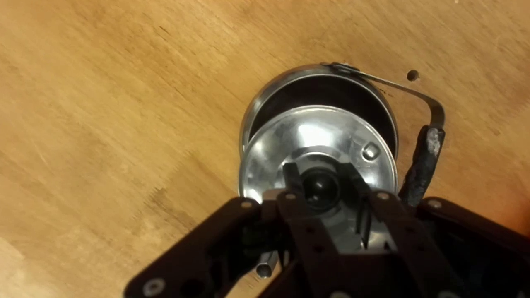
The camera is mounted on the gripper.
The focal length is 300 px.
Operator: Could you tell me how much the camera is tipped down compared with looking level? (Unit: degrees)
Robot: around 80 degrees
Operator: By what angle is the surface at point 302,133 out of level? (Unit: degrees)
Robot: around 4 degrees
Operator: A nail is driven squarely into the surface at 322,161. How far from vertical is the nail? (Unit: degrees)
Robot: around 48 degrees
